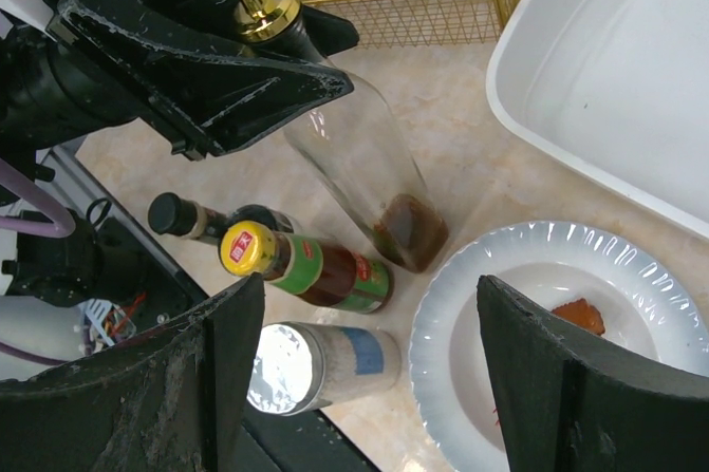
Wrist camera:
Check whether the plate @ 563,261 lies right of the TCP.
[A] No [B] Yes
Answer:
B
Along the gripper's forward direction, how far do the fingertips have left to the silver-lidded jar @ 323,365?
[A] 1.4 inches [B] 2.9 inches
Answer:
A
Give me the side offset to the black-lidded jar @ 184,219, measured from the fingertips.
[A] left by 7.1 inches [B] right by 7.1 inches
Answer:
A
How much left-right adjustment before the fingers are lined up with the silver-lidded jar @ 323,365?
[A] left by 1.3 inches [B] right by 1.3 inches
Answer:
A
